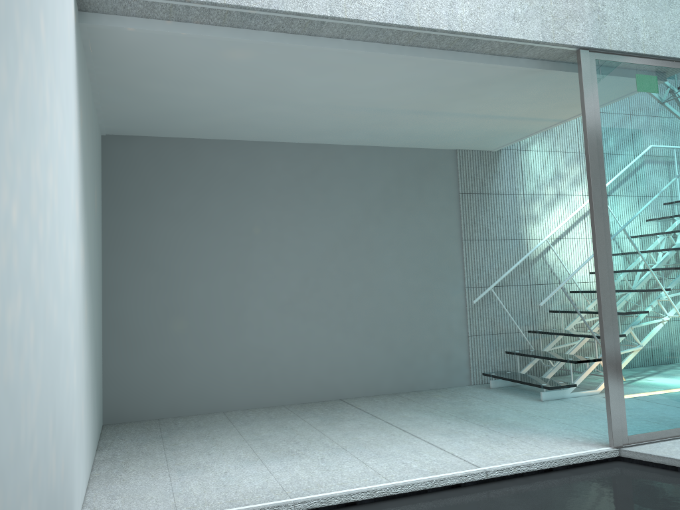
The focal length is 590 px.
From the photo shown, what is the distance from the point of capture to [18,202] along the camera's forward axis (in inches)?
44.8

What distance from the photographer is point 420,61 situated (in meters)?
3.07

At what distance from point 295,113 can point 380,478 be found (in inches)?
90.8

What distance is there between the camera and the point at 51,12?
164 centimetres

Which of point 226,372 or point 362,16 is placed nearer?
point 362,16

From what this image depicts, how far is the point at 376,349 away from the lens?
15.3 feet

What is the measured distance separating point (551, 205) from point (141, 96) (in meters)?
3.67

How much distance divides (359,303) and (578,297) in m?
2.13

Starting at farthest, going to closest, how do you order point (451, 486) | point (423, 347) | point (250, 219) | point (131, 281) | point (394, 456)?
point (423, 347), point (250, 219), point (131, 281), point (394, 456), point (451, 486)

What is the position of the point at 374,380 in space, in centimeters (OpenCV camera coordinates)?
(27, 115, 463)

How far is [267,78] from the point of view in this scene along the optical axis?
3.22 meters

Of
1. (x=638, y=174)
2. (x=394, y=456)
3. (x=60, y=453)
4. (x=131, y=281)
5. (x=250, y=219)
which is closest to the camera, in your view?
(x=60, y=453)

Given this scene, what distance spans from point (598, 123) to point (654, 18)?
743 mm

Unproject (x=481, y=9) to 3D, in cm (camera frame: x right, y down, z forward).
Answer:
(70, -110, 289)

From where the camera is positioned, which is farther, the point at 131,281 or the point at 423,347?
the point at 423,347

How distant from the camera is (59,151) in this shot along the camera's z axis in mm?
1784

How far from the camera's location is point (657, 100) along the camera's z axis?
128 inches

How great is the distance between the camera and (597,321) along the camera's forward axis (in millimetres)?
5128

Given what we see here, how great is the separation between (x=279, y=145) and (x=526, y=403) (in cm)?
261

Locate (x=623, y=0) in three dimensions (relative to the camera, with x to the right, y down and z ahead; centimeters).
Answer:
(154, -127, 320)

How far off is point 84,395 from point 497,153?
3915mm

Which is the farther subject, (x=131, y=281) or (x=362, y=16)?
(x=131, y=281)

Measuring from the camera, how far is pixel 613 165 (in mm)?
3098
